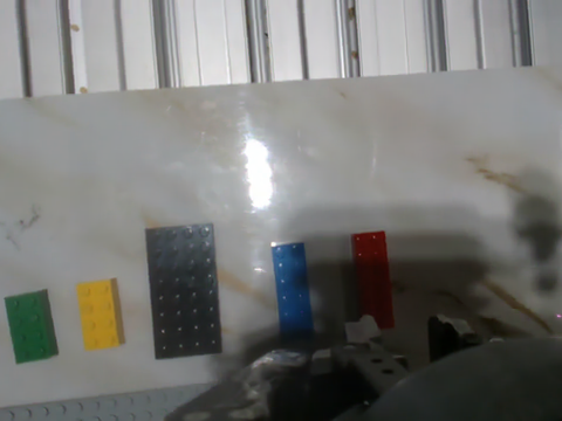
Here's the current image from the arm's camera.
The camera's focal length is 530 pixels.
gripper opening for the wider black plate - 3.3 cm
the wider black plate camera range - 26.0 cm
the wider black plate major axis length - 6.4 cm
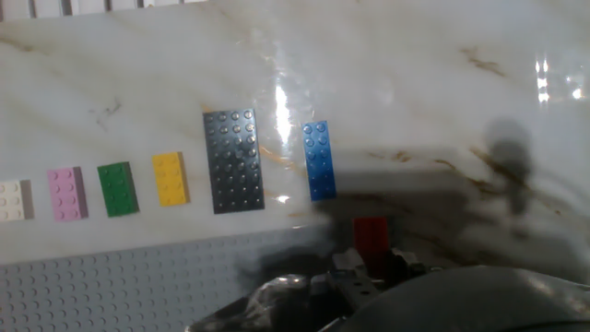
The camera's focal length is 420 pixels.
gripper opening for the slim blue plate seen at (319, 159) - 1.6 cm
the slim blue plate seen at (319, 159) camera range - 25.9 cm
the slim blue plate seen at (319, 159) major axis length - 4.8 cm
